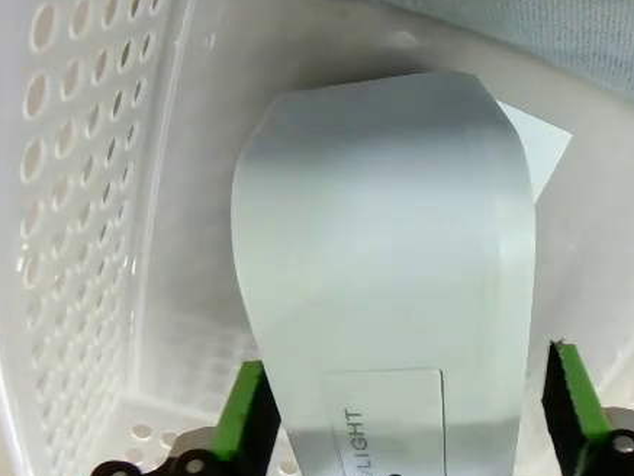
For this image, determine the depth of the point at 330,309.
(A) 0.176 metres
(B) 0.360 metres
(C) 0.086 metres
C
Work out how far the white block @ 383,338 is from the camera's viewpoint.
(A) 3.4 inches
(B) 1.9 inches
A
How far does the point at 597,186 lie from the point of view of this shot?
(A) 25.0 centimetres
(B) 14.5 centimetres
B
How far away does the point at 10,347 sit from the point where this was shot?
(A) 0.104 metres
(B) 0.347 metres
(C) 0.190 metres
A
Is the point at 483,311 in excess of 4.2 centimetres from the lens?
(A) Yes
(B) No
A
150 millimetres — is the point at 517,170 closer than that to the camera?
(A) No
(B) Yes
B
